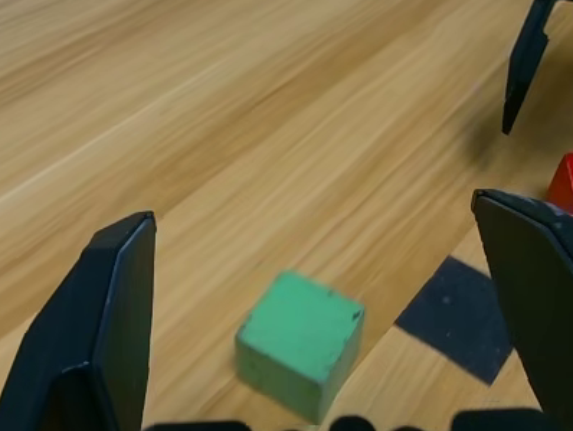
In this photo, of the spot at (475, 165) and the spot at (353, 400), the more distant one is the spot at (475, 165).
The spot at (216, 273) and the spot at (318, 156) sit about 11 centimetres from each other.
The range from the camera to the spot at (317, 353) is 22 centimetres.
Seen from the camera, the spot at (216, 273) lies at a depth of 29 centimetres.
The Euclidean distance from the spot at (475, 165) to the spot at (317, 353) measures 18 centimetres.
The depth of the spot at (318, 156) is 35 centimetres.
